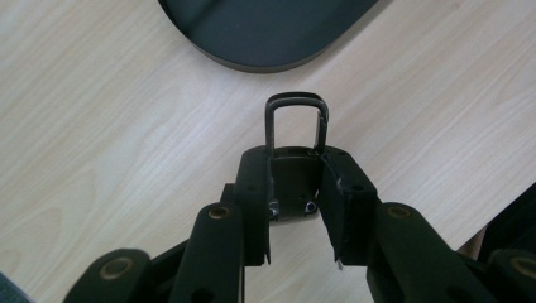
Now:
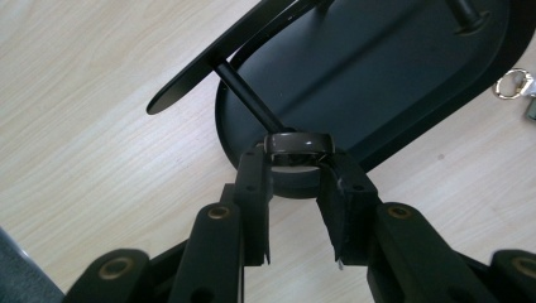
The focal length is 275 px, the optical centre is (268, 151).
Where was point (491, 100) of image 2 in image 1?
out of view
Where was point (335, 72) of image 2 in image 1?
out of view
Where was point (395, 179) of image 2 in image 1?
[399, 46]
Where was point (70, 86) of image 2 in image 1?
out of view
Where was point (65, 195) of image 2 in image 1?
out of view
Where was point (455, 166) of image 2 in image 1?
[475, 17]
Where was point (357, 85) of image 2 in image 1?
out of view
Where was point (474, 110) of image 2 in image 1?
out of view
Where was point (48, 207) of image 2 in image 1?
out of view
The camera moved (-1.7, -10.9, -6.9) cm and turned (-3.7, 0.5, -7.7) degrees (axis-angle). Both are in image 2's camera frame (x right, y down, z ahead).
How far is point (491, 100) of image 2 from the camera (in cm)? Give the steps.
In image 1: out of view, so can't triangulate
Depth ≈ 26.3 cm
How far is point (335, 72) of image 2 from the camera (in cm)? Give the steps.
In image 1: out of view, so can't triangulate
Depth ≈ 25.5 cm
